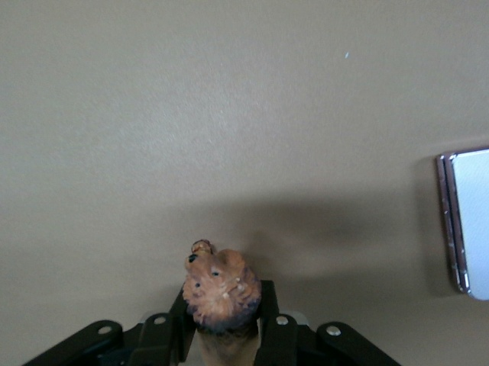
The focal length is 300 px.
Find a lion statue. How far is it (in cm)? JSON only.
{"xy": [222, 293], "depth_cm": 12.3}
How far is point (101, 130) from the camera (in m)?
0.180
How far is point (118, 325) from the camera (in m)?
0.112
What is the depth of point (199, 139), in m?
0.178
